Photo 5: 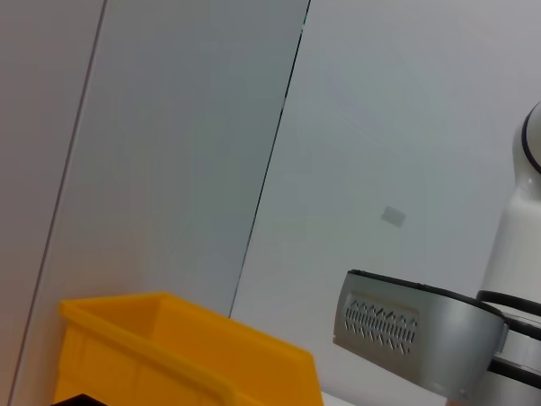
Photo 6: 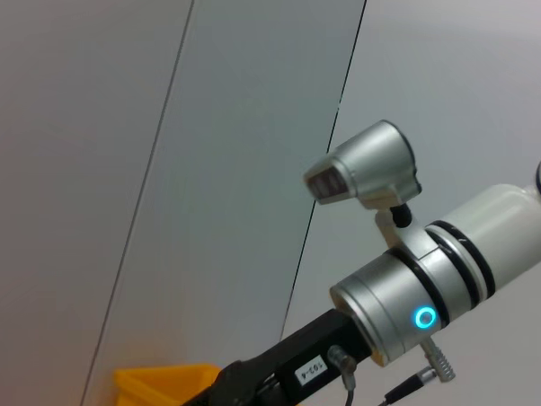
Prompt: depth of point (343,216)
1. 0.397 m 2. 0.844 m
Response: 2

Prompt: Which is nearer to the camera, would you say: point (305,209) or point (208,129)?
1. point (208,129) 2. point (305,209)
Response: 1

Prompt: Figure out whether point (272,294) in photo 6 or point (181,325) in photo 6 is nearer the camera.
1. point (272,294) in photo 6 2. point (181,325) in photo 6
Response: 2

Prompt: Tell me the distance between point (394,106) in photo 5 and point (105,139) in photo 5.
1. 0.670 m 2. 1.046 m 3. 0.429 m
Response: 3

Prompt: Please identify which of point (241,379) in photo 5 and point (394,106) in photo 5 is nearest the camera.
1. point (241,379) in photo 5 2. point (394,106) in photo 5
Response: 1

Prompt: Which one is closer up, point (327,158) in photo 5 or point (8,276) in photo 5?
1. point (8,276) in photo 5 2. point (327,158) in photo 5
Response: 1

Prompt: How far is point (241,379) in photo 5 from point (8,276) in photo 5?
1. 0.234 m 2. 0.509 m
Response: 1

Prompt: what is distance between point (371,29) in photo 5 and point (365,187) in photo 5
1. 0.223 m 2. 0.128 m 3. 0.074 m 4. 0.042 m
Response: 1

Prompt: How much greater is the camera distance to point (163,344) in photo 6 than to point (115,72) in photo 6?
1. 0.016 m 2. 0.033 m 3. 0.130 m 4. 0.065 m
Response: 3

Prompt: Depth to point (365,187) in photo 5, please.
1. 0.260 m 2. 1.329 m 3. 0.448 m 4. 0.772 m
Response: 4

